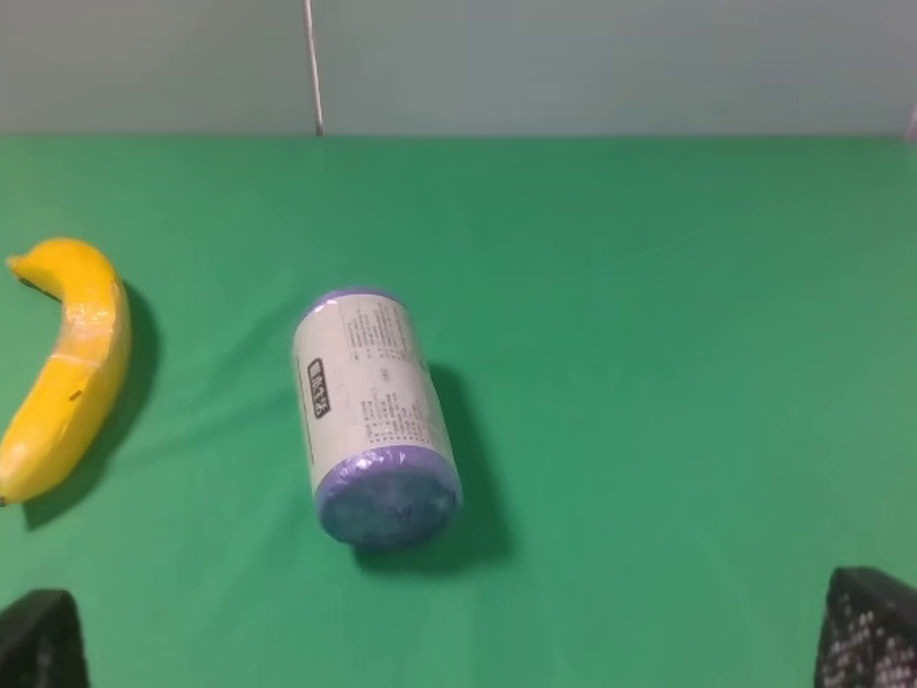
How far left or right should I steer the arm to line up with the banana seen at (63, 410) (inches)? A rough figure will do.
6 inches to the left to line up with the banana seen at (63, 410).
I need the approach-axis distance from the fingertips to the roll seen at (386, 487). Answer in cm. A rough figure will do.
Something like 25 centimetres.
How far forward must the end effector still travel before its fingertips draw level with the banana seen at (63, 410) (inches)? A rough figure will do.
12 inches from the fingertips.
